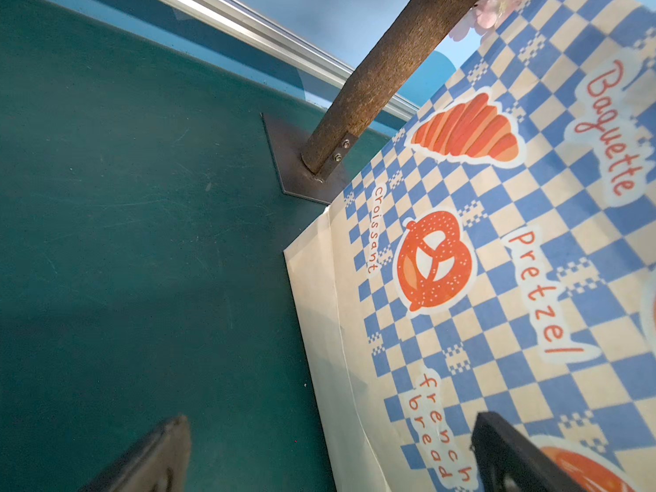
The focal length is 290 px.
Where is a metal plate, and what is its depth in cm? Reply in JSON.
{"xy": [299, 183], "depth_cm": 37.7}
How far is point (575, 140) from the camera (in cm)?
12.7
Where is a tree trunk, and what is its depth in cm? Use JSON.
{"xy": [434, 11], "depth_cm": 28.4}
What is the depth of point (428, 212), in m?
0.18
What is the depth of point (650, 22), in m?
0.11
